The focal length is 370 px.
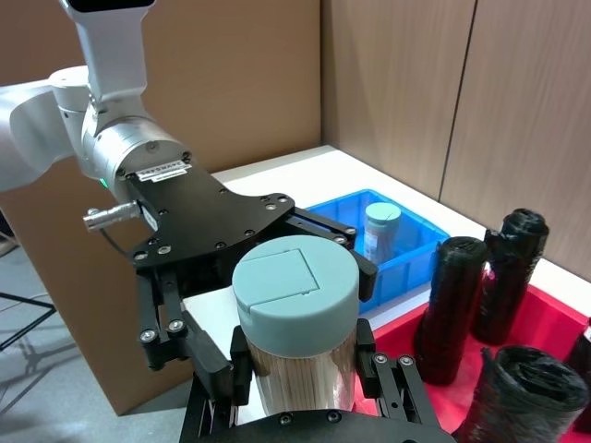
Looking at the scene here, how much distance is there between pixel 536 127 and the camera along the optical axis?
19.72 inches

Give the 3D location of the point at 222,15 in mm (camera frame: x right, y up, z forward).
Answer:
(-141, 407, 708)

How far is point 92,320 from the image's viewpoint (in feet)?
2.755

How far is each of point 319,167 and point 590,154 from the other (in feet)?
1.678

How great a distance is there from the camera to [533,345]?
40.6 centimetres

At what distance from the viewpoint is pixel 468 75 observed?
1.857ft

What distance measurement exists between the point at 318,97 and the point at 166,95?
369 mm

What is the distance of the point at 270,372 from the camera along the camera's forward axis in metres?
0.137

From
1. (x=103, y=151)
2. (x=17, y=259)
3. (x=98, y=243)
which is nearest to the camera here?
(x=103, y=151)

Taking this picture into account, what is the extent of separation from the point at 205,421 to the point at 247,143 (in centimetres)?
79.0

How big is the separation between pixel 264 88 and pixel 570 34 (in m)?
0.563

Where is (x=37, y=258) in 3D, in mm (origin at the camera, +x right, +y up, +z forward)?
(-507, -73, 712)

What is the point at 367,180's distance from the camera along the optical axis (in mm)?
791

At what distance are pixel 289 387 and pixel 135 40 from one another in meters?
0.204

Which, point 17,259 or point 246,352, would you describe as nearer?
point 246,352

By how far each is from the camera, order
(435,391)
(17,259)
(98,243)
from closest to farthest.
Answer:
(435,391) < (98,243) < (17,259)

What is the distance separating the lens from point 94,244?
2.475 ft

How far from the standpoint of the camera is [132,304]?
0.871 meters

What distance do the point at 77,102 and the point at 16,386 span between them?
4.283ft

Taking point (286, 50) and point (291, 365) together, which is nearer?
point (291, 365)

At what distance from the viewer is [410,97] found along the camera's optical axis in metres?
0.679

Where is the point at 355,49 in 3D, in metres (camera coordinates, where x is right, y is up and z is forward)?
(0.129, 0.366, 0.765)

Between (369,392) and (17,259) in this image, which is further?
(17,259)
